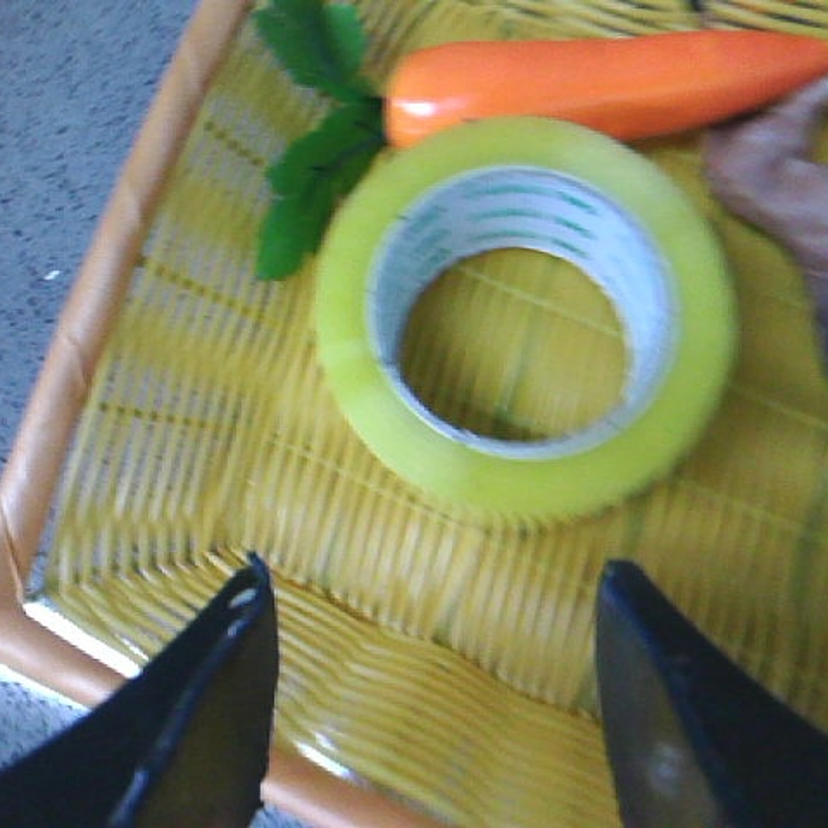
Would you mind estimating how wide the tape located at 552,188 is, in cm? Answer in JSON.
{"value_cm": 11.0}
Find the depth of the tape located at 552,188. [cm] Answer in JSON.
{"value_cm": 24.3}
